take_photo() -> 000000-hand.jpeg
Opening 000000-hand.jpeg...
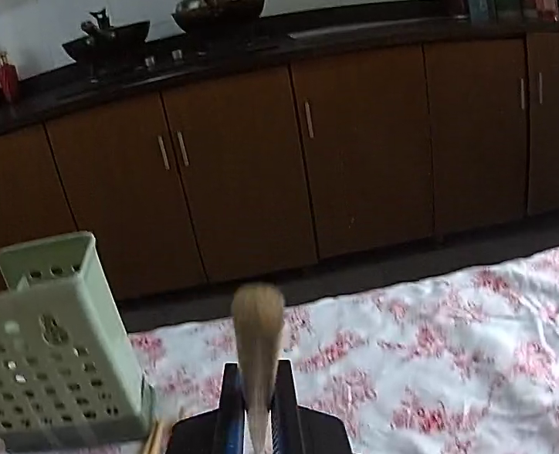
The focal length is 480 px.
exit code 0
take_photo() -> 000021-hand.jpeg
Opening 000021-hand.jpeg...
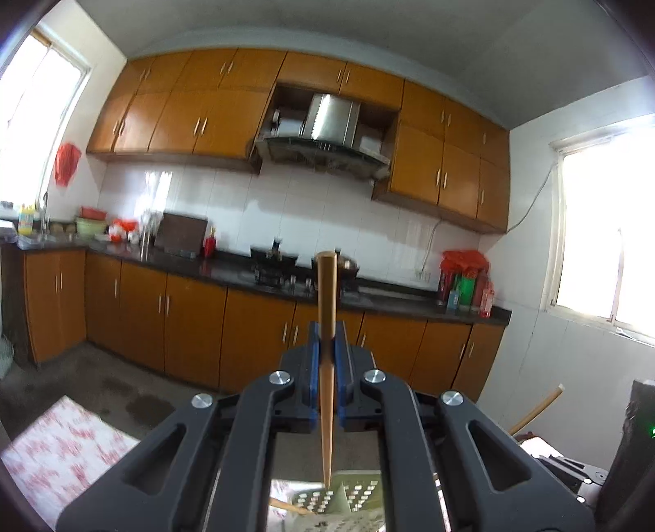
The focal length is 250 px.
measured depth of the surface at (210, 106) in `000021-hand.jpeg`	132 centimetres
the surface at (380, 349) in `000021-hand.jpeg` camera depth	139 centimetres
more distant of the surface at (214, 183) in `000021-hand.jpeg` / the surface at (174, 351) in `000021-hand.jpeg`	the surface at (214, 183) in `000021-hand.jpeg`
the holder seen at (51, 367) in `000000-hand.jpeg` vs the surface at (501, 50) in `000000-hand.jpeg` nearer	the holder seen at (51, 367) in `000000-hand.jpeg`
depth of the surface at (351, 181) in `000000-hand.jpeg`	149 centimetres
